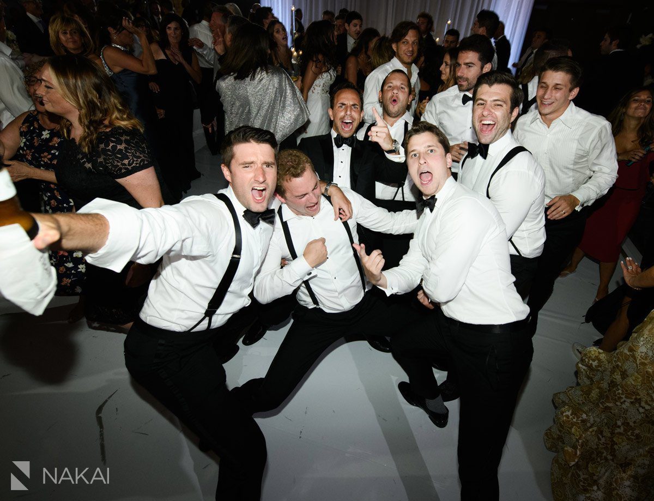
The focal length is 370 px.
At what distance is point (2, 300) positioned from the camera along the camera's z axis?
291cm

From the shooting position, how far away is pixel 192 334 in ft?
5.33

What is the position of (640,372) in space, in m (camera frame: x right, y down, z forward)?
(1.24, 0.48, 1.47)

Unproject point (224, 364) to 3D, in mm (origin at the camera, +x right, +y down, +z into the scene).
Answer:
(-686, 761, 2488)

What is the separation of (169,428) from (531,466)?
1.95 m

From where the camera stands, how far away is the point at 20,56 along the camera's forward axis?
3494mm

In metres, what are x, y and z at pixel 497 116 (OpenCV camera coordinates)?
(0.88, -0.69, 1.92)

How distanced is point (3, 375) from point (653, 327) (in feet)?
11.2

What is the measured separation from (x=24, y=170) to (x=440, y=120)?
2813 mm

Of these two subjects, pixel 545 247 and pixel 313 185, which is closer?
pixel 313 185

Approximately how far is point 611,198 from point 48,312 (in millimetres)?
4599

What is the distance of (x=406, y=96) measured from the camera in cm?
265

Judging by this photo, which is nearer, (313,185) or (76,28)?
(313,185)

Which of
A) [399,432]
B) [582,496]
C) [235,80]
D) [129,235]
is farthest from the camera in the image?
[235,80]

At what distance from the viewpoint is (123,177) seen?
5.89 ft

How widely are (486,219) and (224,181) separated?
12.6 feet

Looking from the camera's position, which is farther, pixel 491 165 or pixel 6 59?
pixel 6 59

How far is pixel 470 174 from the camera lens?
7.10 feet

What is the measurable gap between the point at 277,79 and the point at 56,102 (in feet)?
5.51

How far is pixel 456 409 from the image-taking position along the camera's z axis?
224 centimetres

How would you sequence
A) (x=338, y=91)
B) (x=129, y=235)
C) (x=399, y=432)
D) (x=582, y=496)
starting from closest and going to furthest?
(x=129, y=235) < (x=582, y=496) < (x=399, y=432) < (x=338, y=91)

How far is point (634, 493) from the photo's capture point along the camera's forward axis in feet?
4.97

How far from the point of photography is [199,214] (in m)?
1.35
